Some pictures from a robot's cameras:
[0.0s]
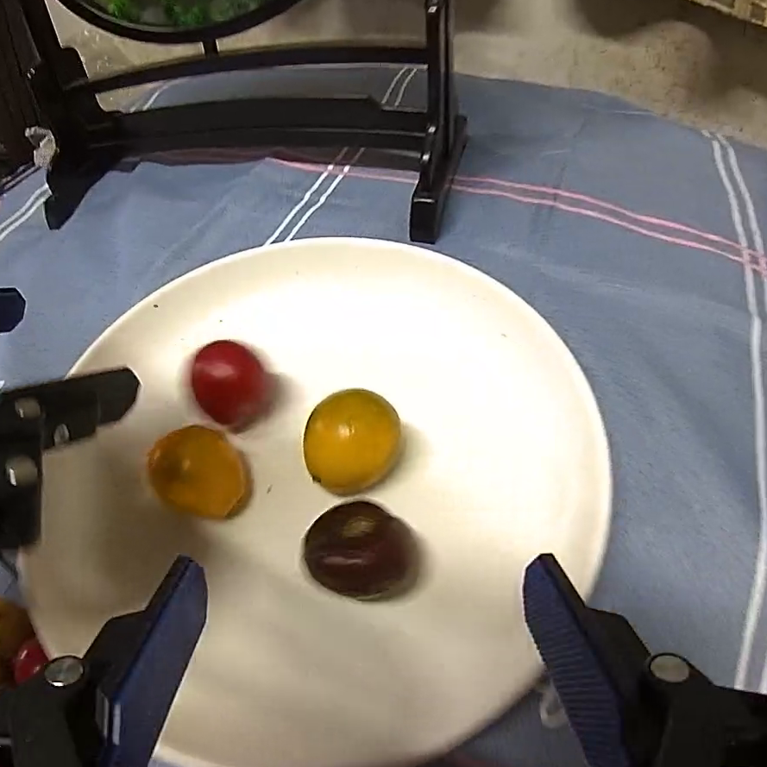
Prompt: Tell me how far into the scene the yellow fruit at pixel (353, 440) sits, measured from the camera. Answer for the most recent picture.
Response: about 20.1 cm

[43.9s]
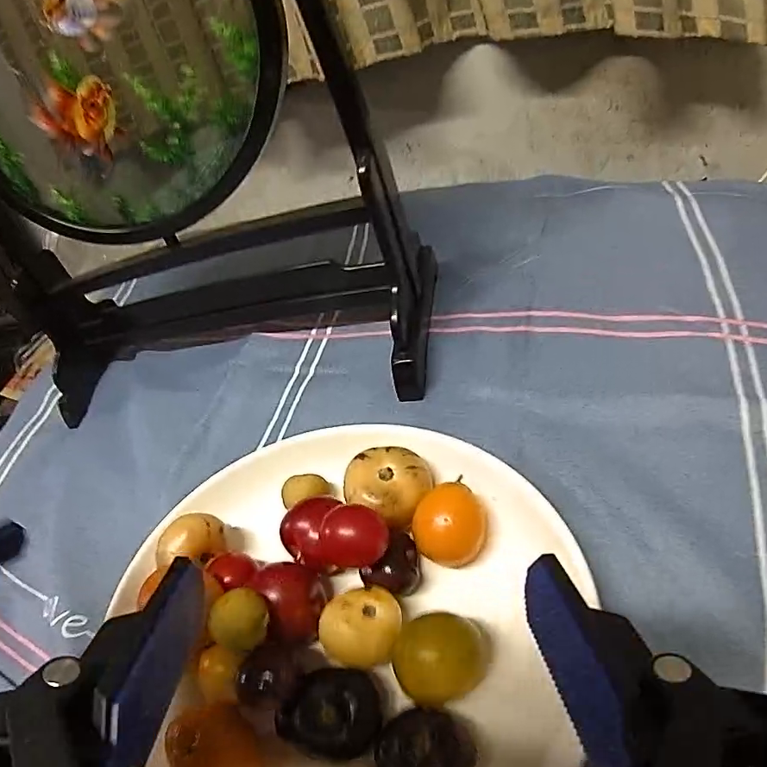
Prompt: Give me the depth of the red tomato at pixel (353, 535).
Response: about 24.3 cm

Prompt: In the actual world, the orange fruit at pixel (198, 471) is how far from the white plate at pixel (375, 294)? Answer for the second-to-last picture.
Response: about 13.1 cm

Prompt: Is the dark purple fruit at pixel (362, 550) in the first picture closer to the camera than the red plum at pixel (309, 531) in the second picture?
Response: yes

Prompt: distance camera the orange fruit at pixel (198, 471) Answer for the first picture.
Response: about 20.3 cm

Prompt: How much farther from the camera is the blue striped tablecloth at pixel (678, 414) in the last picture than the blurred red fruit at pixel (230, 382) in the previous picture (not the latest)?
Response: 4.2 cm

